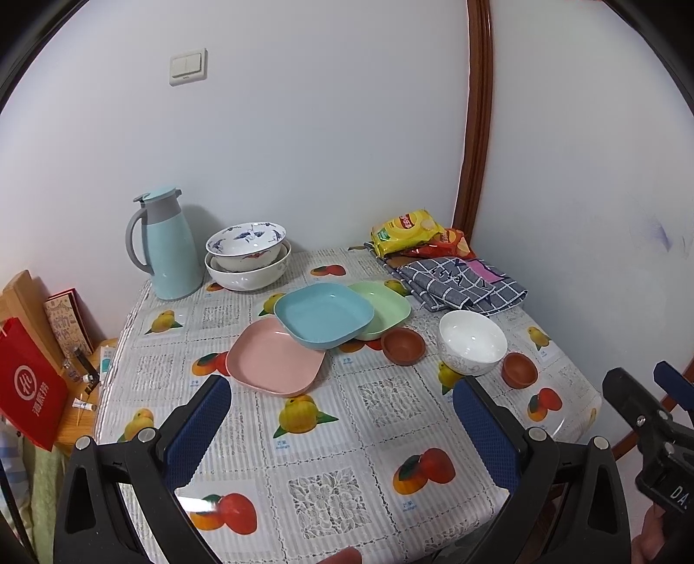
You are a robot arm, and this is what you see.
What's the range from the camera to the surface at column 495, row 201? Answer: 67.9 cm
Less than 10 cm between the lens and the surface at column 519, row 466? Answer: yes
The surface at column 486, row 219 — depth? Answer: 73.9 cm
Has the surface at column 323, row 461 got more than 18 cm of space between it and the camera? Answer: yes
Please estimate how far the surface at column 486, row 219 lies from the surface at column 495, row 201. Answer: 7.3 cm
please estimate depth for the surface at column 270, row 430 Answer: 30.9 cm
